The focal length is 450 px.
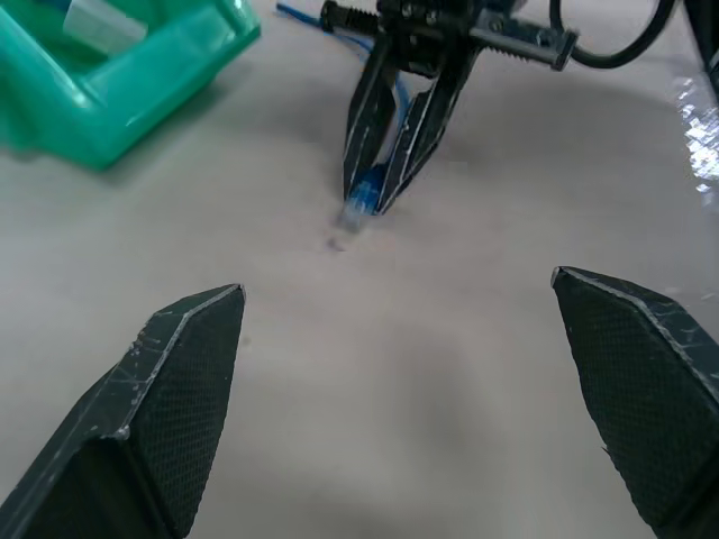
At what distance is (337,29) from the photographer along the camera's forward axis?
21.0cm

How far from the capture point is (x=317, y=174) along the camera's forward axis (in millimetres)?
202

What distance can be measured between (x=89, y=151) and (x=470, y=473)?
19.0cm

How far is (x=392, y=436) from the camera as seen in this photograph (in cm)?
12.6

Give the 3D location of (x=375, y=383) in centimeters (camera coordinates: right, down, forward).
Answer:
(0.5, 3.5, 13.9)

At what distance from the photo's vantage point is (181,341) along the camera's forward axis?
0.069m

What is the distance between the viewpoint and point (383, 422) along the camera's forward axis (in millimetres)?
130

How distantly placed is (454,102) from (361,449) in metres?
0.139

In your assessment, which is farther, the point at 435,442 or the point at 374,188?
the point at 374,188

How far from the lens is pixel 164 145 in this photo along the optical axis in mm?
214

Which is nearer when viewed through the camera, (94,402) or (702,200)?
(94,402)

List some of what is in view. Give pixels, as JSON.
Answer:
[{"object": "blue cable", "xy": [362, 207]}]

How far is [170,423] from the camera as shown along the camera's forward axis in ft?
0.212

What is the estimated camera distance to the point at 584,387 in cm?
8.9

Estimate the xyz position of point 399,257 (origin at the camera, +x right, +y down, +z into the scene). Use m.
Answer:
(0.015, -0.005, 0.173)

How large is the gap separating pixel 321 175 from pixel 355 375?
99 mm

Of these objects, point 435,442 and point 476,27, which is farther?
point 476,27

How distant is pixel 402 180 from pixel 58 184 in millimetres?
150
